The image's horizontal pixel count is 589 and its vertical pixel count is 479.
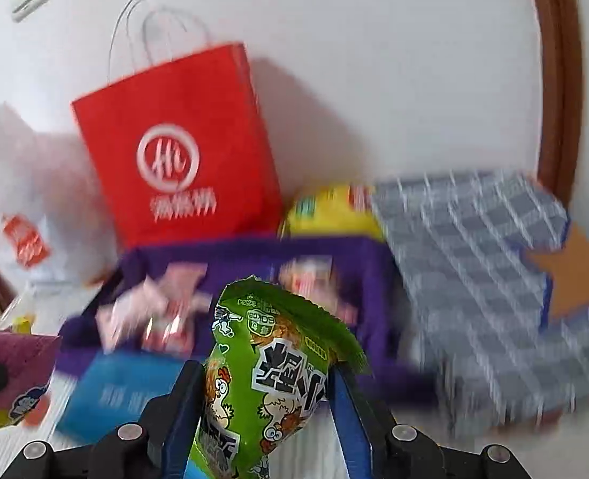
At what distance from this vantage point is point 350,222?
16.24 inches

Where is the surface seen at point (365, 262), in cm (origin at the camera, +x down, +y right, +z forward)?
(2.3, 7.6, 34.7)

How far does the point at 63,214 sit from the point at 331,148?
0.401m

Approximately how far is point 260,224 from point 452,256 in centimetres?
23.2

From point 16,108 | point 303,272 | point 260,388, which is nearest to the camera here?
point 260,388

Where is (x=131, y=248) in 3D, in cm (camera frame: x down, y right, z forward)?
(0.7, -23.3, 43.4)

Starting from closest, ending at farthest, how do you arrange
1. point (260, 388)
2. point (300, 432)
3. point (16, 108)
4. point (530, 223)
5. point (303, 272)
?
point (260, 388), point (300, 432), point (303, 272), point (530, 223), point (16, 108)

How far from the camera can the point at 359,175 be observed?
490 millimetres

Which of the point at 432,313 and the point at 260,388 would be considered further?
the point at 432,313

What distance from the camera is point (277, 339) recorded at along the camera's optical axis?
9.6 cm

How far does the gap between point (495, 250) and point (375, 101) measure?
0.255 meters

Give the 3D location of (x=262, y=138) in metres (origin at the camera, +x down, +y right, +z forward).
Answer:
(-0.132, -0.039, 0.414)

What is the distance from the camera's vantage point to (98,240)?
1.426 ft

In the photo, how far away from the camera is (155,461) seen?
0.060m

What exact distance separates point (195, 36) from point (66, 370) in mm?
457

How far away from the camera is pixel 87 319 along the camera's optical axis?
0.317 m

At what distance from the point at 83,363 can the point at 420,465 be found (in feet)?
1.056

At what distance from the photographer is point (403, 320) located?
0.992 feet

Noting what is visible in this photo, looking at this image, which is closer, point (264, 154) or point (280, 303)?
point (280, 303)

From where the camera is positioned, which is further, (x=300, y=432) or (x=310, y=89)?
(x=310, y=89)

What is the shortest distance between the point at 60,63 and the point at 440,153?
2.035ft

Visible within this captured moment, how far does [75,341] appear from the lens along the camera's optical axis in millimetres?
294

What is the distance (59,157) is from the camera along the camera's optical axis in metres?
0.402
